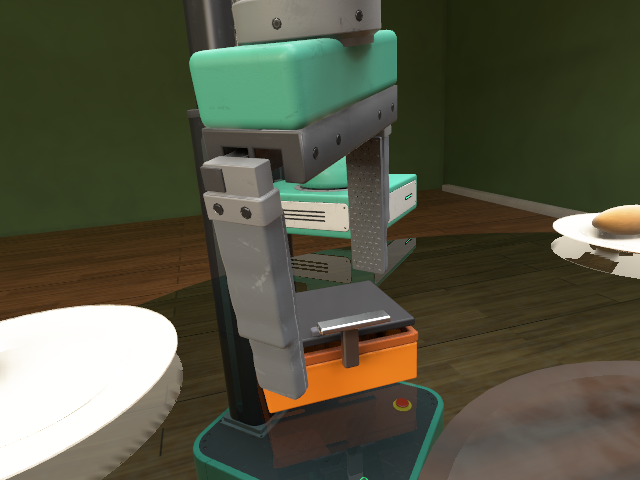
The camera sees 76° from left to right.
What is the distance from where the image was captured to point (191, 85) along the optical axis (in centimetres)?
454.3

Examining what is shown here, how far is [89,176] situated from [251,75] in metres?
5.042

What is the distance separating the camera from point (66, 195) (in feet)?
14.619

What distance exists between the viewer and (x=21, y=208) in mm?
4364

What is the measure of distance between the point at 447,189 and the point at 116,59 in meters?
4.176

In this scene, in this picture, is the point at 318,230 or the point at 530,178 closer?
the point at 318,230

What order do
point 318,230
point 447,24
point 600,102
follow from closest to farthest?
point 318,230 → point 600,102 → point 447,24

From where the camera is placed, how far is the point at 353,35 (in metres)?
0.162

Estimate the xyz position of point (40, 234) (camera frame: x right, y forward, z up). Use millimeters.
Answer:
(-3006, 4398, 59)

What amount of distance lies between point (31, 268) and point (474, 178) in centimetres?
470.2

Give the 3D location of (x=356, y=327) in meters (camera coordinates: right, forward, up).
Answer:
(0.025, 0.277, -0.059)

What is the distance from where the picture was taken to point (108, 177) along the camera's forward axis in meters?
4.531

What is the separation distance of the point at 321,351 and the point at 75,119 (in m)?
4.945

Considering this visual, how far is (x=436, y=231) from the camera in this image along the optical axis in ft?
11.798

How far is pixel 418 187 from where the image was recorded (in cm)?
567.0

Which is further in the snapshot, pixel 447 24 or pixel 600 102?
pixel 447 24

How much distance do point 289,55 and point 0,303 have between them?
3182 mm

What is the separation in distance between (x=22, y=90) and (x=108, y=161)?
39.44 inches

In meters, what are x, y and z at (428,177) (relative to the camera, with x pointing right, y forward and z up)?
(1.506, 5.676, 0.867)

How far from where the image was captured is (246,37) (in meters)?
0.166

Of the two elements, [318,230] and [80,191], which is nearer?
[318,230]

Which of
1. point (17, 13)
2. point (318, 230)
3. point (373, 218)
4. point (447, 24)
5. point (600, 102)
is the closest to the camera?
point (373, 218)

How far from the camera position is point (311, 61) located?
142 mm
